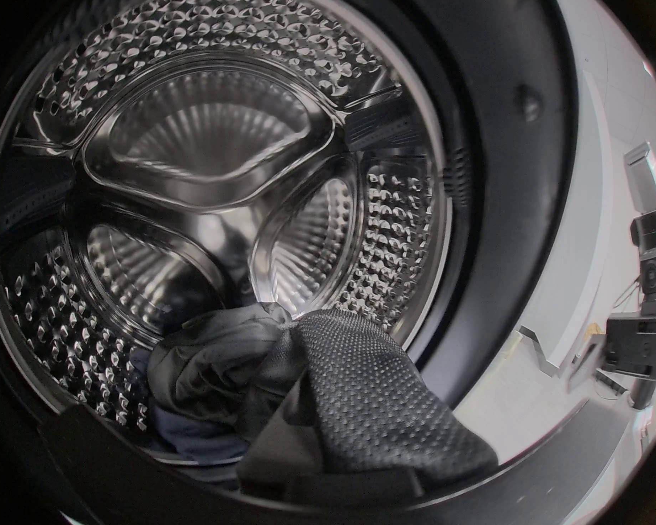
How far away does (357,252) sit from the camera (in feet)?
1.241

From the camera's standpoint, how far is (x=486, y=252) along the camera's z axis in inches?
4.11

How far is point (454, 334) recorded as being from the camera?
13.8cm

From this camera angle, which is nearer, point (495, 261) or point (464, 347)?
point (495, 261)

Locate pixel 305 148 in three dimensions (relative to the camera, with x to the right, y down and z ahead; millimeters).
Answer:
(-36, -182, 266)

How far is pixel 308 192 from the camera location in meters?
0.294

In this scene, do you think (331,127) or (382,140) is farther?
(331,127)

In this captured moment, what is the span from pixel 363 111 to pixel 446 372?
12.89 inches

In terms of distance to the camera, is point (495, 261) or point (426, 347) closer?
point (495, 261)

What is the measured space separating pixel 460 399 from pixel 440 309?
8.6cm

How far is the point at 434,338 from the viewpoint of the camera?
153 millimetres

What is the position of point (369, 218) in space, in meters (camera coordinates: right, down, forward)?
(0.080, -0.085, 0.350)

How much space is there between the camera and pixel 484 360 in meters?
0.112

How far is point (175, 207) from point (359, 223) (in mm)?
315

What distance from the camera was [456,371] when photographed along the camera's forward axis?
0.423 feet

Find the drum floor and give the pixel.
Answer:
(202, 370)

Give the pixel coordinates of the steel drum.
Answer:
[202, 142]

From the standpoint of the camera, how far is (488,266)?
10.7cm

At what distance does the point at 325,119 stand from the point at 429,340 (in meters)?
0.353
